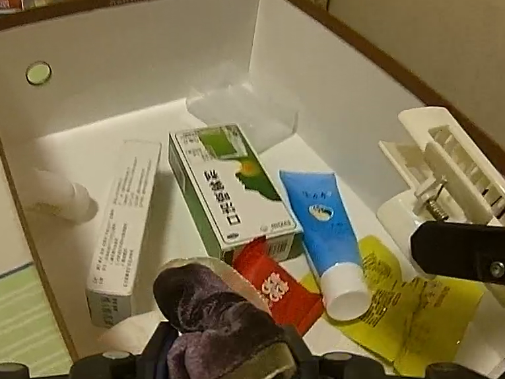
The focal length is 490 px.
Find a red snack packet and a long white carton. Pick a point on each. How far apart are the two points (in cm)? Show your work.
Red snack packet: at (292, 306), depth ≈ 28.3 cm
Long white carton: at (112, 273), depth ≈ 26.3 cm
Offset across the image ≈ 10.3 cm
Depth offset = 28.3 - 26.3 = 2.0 cm
Straight-line distance = √(offset across the image² + depth offset²) = √(10.3² + 2.0²) = 10.5 cm
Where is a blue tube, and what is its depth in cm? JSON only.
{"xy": [329, 237], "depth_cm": 32.7}
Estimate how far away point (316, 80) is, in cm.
38.1
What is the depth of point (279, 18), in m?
0.393
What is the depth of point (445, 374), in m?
0.092
